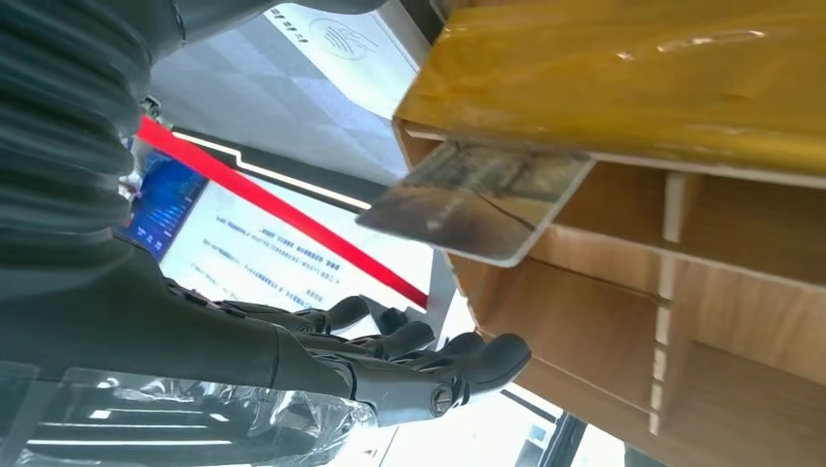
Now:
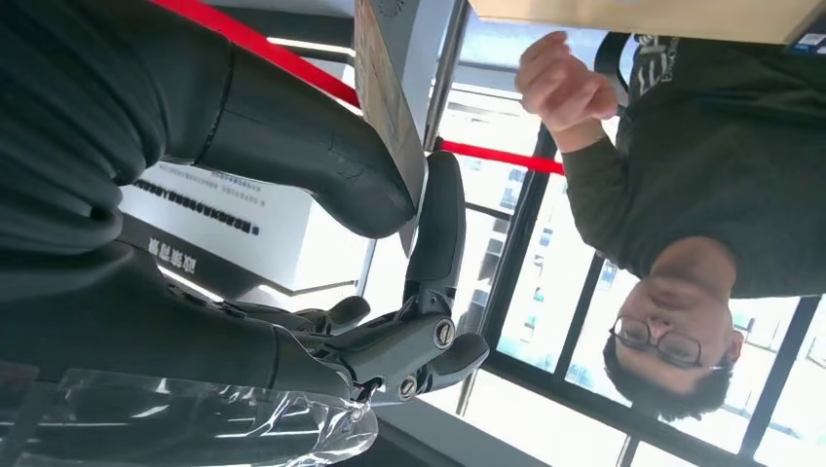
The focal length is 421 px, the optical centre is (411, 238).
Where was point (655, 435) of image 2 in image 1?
out of view
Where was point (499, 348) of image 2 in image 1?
out of view
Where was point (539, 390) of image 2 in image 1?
out of view
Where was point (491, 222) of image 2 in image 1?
[534, 420]
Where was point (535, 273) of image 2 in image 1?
out of view
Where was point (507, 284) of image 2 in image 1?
out of view
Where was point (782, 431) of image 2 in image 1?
out of view
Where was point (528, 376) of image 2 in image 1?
out of view
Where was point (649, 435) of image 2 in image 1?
out of view
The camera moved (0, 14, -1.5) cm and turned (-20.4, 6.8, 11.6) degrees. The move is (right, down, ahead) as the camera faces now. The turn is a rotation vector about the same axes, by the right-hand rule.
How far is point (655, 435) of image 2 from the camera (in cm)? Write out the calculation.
Match in image 1: out of view, so can't triangulate
Estimated depth ≈ 280.7 cm
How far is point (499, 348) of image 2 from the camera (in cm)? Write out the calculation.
Match in image 1: out of view, so can't triangulate
Estimated depth ≈ 325.4 cm
